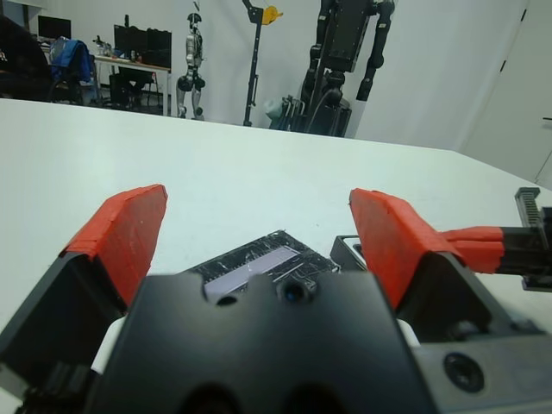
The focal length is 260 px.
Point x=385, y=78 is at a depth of 2.41 m.
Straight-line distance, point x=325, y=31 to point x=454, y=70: 1.74 m.
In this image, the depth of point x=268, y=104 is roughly 2.54 m.
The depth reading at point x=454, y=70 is 2.37 m.
